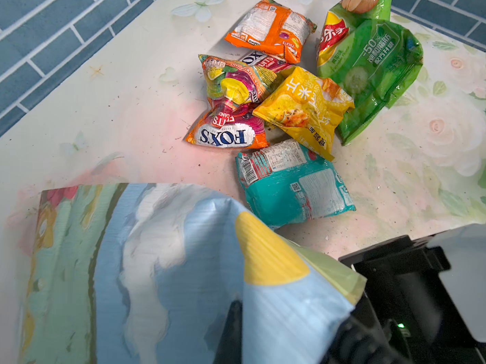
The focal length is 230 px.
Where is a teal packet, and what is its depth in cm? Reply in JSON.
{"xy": [291, 182], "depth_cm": 31.7}
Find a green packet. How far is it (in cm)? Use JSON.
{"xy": [374, 62], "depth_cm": 33.1}
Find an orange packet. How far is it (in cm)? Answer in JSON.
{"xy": [273, 30], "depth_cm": 40.4}
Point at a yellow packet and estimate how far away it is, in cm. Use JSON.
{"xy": [305, 107], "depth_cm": 32.0}
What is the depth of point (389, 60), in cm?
32.0
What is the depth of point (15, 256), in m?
0.325
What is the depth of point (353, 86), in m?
0.360
